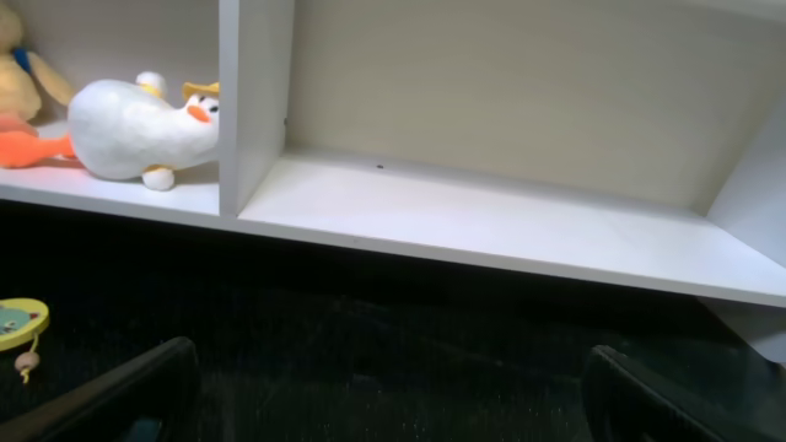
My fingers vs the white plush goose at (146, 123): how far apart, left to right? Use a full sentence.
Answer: Seen from the wrist camera, the white plush goose at (146, 123) is offset from the fingertips by 19.1 centimeters to the left.
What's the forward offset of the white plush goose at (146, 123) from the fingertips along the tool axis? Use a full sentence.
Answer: The axial distance from the jaws to the white plush goose at (146, 123) is 22.9 centimeters.
